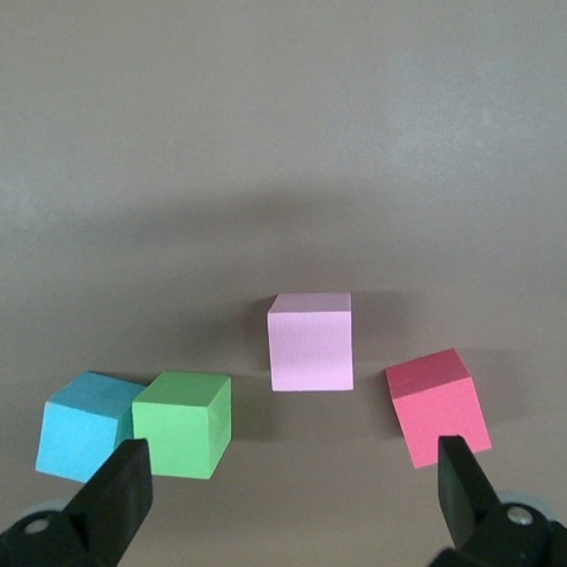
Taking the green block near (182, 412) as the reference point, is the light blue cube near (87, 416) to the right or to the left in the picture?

left

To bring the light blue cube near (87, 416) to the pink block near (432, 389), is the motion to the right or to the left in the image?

right

